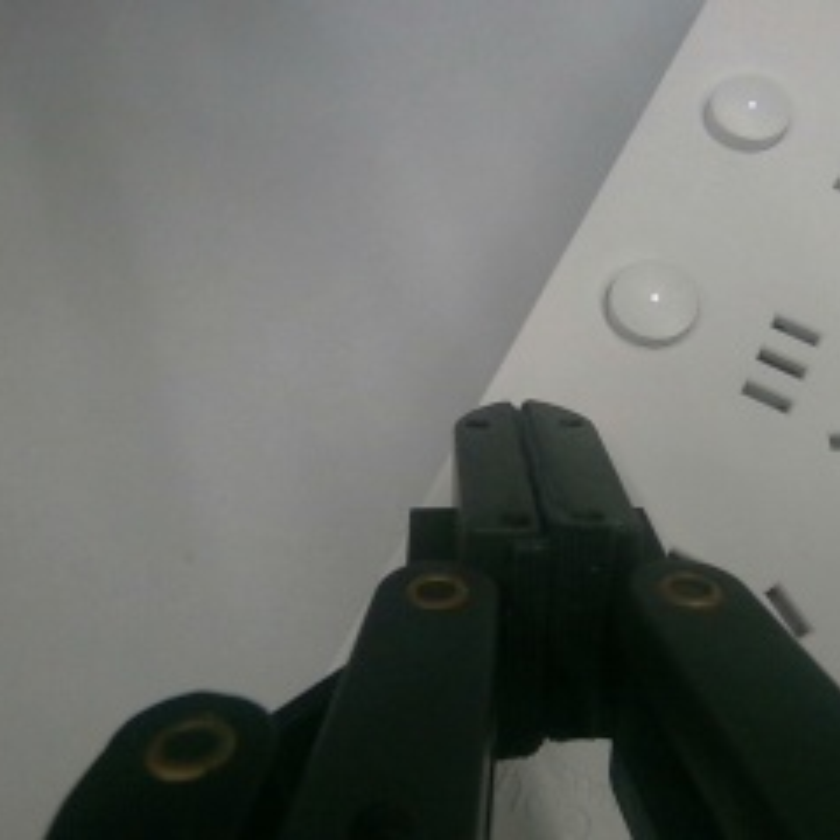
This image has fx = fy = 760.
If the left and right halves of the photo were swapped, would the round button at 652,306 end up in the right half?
no
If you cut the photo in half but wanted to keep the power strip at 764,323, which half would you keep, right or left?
right
